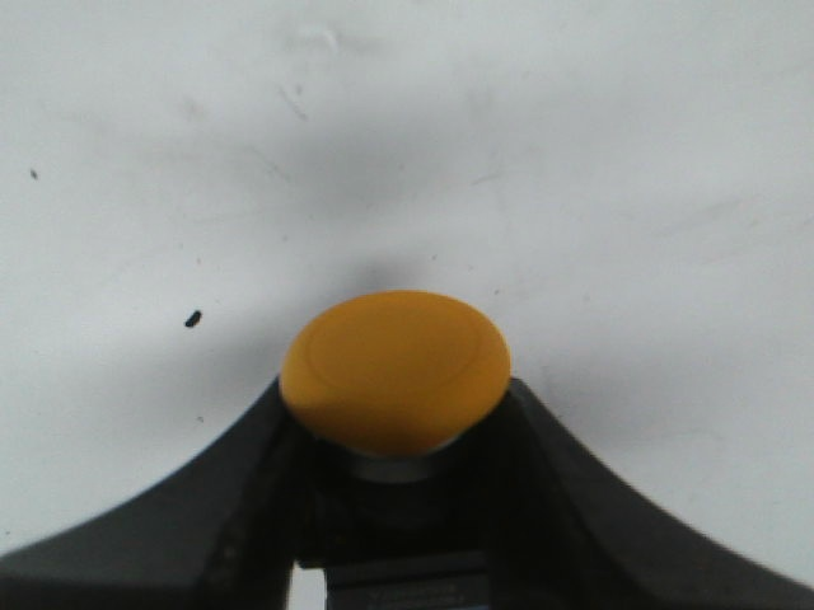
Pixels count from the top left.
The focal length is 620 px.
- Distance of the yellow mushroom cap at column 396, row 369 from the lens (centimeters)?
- 10.4 centimeters.
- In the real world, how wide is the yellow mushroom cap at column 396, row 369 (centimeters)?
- 3.9 centimeters.
